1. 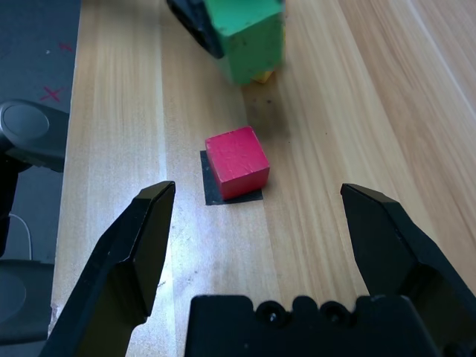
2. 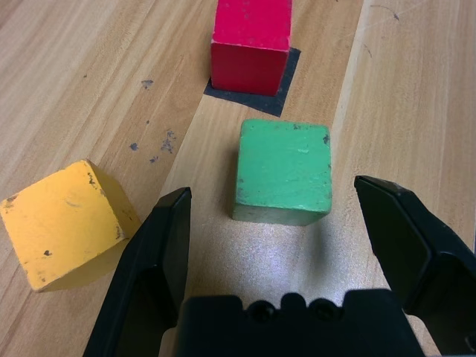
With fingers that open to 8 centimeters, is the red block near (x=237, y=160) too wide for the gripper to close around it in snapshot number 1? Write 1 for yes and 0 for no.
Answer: 0
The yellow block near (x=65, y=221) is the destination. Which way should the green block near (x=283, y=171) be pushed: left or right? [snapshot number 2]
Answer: Left
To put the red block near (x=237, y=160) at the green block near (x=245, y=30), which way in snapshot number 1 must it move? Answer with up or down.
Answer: Up
